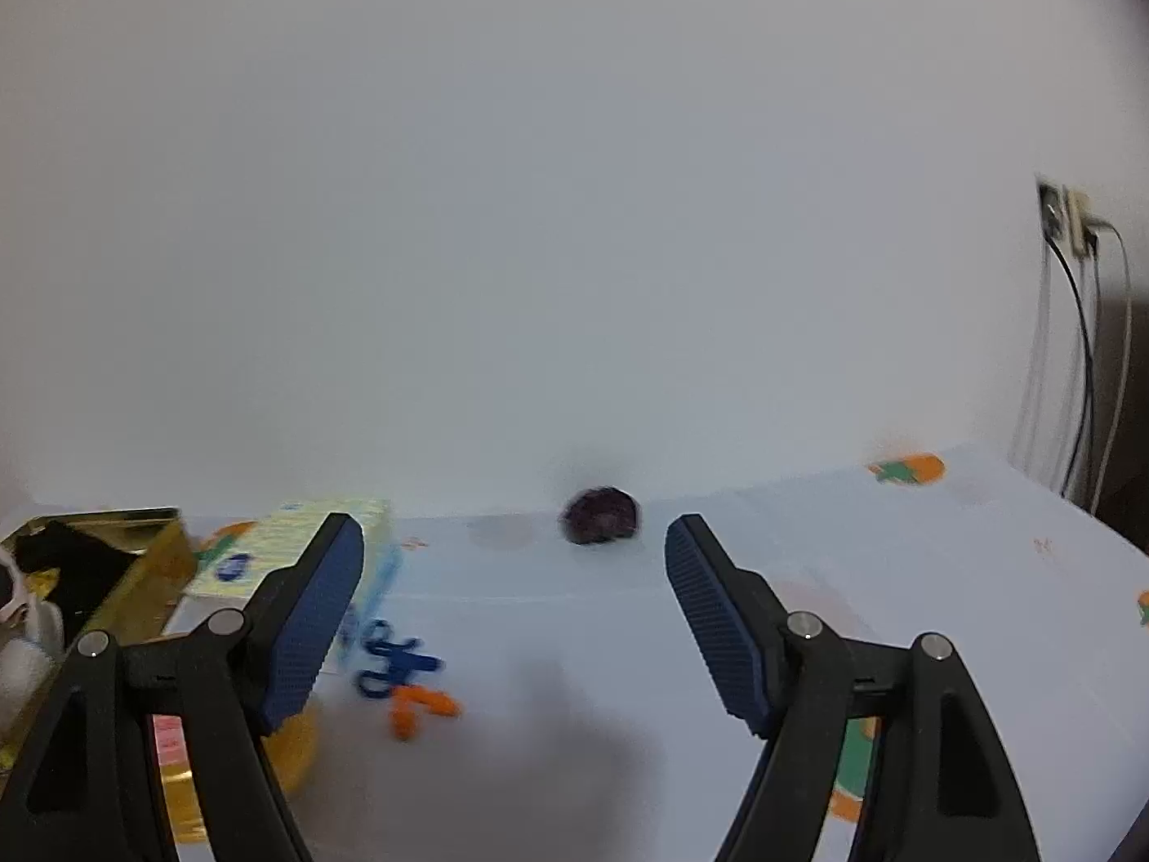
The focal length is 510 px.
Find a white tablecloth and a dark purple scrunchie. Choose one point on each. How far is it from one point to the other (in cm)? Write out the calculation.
White tablecloth: at (915, 561), depth ≈ 24.5 cm
Dark purple scrunchie: at (603, 516), depth ≈ 35.7 cm
Offset in the image plane ≈ 20.9 cm
Depth offset = 35.7 − 24.5 = 11.2 cm
Distance = √(offset in the image plane² + depth offset²) = √(20.9² + 11.2²) = 23.7 cm
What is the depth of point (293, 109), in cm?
31.4
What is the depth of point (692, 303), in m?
0.352
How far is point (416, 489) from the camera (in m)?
0.412
